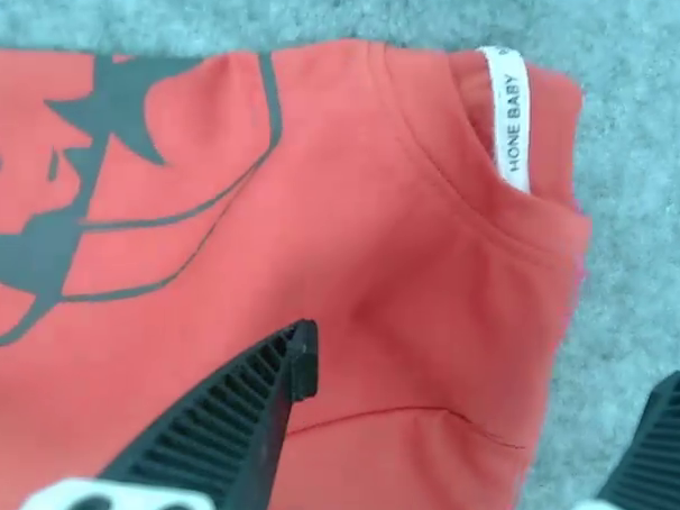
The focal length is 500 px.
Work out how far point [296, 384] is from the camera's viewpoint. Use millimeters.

117 mm

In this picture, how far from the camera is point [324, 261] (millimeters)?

145 mm

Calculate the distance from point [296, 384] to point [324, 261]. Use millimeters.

40 mm

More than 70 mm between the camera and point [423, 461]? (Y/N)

Y

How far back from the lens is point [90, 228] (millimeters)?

144 mm

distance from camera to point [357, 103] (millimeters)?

148 mm

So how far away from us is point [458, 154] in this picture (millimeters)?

145 mm

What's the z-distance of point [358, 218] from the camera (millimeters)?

149 mm

